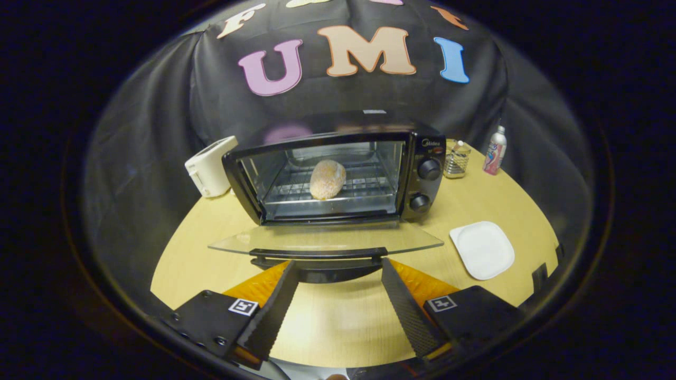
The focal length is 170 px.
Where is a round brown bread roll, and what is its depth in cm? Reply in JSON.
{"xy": [327, 179], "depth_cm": 30.0}
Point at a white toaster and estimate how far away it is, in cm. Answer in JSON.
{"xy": [210, 166], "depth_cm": 41.3}
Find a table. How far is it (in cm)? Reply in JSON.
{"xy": [338, 322], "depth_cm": 19.4}
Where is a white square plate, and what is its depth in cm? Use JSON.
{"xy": [481, 249], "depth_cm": 24.0}
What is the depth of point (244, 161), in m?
0.245
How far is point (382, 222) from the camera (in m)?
0.319
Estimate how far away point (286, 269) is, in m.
0.121
